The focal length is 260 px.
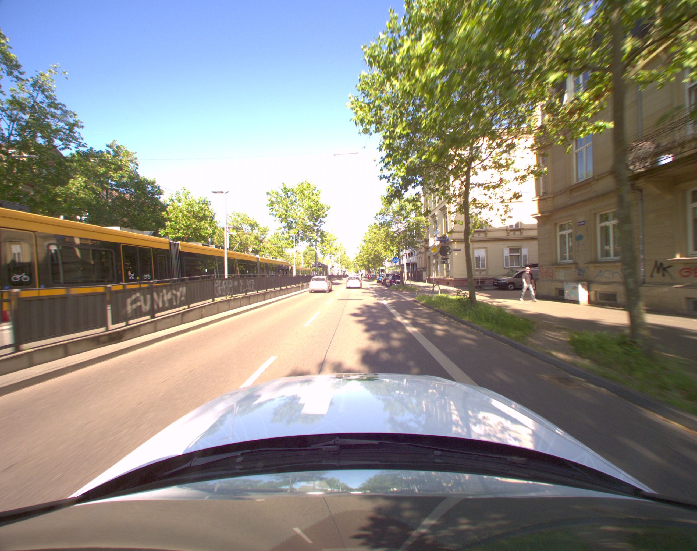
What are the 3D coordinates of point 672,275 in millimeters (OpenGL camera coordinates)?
(9714, -46, -7931)

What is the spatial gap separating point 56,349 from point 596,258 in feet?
53.5

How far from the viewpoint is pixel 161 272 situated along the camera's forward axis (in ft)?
39.4

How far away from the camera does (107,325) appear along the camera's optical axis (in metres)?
5.50

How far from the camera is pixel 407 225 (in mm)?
24524

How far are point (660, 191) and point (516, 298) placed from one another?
790 centimetres

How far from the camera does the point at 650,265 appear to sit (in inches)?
336

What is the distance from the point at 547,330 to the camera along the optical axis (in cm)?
691

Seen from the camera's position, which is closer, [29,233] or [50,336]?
[50,336]

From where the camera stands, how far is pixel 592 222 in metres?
10.7

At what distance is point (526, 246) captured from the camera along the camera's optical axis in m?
25.4

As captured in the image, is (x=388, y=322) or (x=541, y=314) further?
(x=541, y=314)

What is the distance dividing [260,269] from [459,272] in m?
19.3

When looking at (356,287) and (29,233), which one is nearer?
(29,233)

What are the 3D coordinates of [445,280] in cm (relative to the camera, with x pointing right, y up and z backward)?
(1003, -72, -2829)

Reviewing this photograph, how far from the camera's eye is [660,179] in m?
7.85

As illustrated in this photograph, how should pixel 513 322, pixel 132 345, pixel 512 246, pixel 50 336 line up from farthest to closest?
pixel 512 246, pixel 513 322, pixel 132 345, pixel 50 336

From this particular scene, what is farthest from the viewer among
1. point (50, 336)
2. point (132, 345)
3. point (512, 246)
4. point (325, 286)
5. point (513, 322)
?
point (512, 246)

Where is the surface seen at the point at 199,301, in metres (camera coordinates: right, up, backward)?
(-5.14, -0.92, -8.73)

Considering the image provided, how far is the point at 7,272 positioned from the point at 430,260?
3303 centimetres

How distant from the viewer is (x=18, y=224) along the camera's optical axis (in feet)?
23.0

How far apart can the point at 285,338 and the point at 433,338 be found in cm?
358

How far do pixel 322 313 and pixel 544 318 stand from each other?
7.63m
